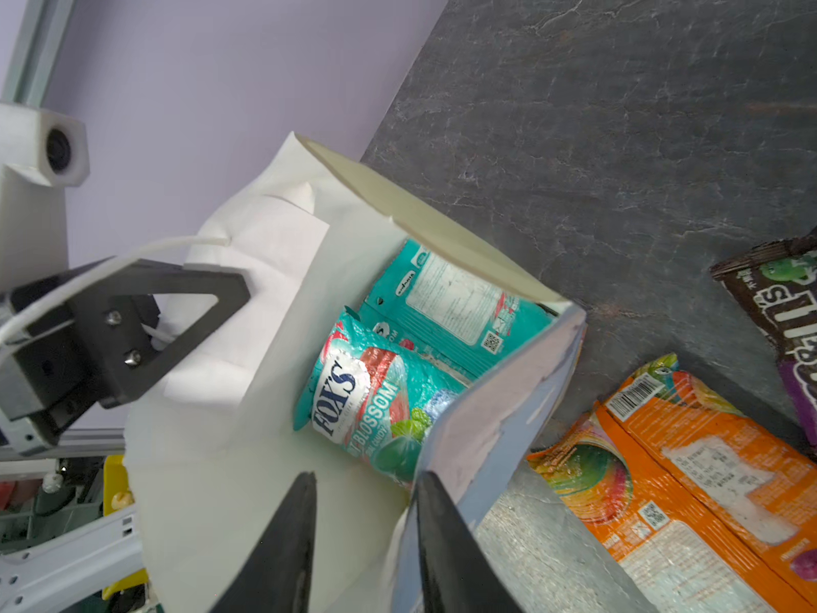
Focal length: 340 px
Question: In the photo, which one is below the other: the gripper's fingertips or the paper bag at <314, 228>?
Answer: the gripper's fingertips

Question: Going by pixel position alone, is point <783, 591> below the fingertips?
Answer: yes

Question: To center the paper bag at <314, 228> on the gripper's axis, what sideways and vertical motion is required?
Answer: left 2.8 cm, then up 3.6 cm

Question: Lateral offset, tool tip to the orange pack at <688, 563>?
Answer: right 19.1 cm

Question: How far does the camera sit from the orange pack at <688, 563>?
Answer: around 20.2 cm

